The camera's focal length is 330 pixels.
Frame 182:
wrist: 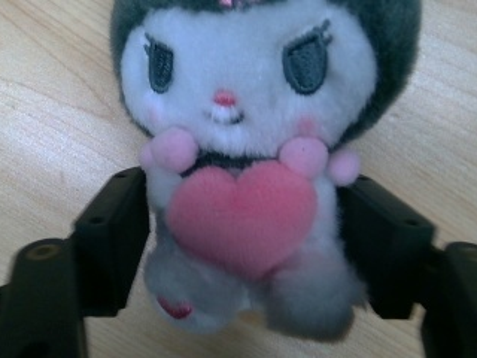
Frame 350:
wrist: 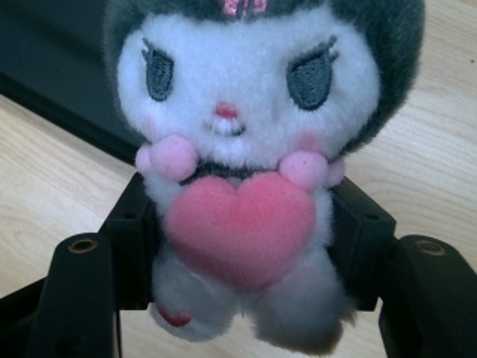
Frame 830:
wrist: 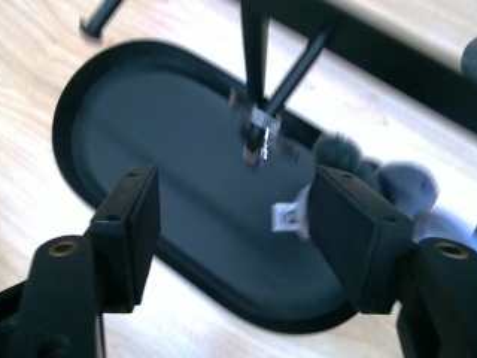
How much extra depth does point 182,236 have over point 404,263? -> 204 mm farther.
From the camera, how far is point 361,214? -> 79 mm.
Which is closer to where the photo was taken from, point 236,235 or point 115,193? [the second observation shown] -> point 236,235
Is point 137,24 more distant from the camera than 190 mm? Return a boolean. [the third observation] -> True
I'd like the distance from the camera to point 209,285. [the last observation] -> That's 272 mm.
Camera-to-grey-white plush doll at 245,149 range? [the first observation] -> 76 mm or so.
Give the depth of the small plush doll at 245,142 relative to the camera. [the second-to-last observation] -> It's roughly 72 mm from the lens.
